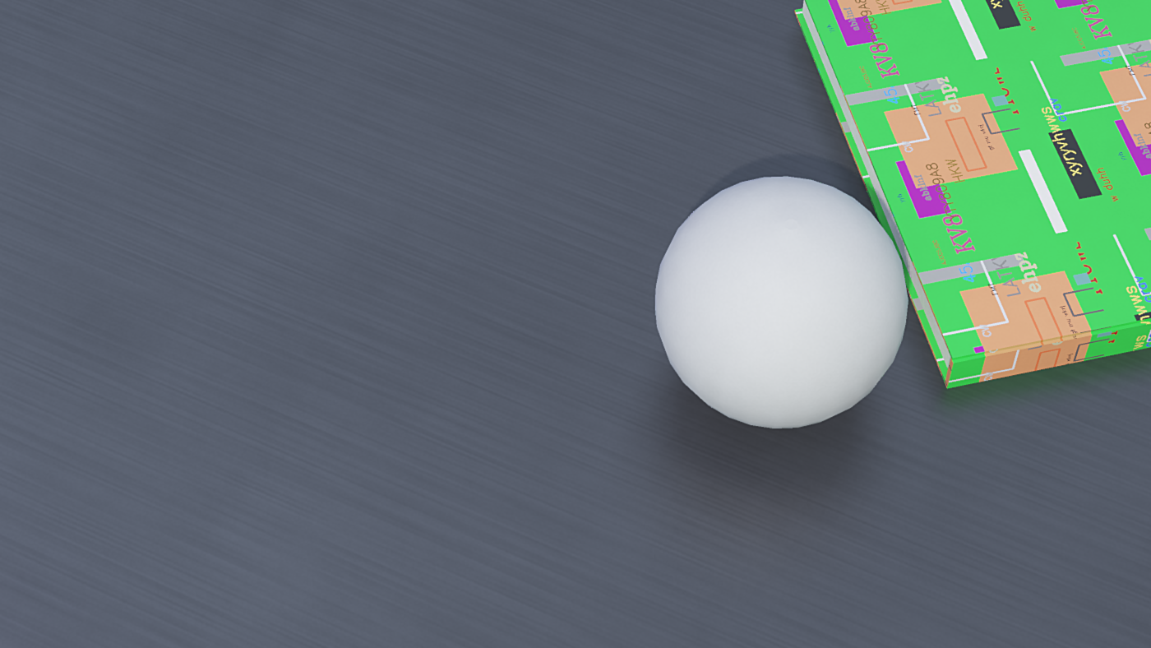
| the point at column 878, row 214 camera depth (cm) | 68.0 |
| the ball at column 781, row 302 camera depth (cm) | 58.8 |
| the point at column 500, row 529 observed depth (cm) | 61.9 |
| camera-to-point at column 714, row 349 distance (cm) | 59.7 |
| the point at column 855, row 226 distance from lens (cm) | 60.0 |
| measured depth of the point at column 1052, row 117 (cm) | 68.6 |
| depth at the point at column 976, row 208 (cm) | 66.6 |
